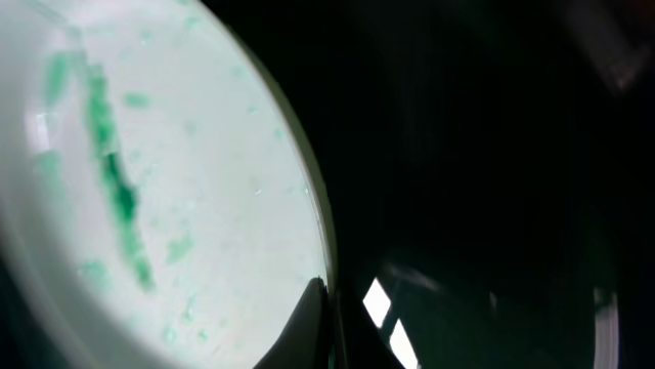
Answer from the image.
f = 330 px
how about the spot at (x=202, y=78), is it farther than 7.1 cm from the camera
yes

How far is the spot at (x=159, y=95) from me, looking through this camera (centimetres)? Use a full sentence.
In this image, the depth of the spot at (x=159, y=95) is roughly 13.3 cm.

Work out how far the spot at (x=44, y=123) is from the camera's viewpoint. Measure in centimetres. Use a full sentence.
Relative to the camera, the spot at (x=44, y=123) sits at a depth of 15.6 cm.

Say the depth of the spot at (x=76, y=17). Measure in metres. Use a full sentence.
From the lens, the spot at (x=76, y=17) is about 0.139 m away.

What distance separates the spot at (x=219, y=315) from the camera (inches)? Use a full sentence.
The spot at (x=219, y=315) has a depth from the camera of 5.6 in.

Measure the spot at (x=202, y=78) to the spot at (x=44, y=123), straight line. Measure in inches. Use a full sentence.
As the crow flies, the spot at (x=202, y=78) to the spot at (x=44, y=123) is 3.7 in.

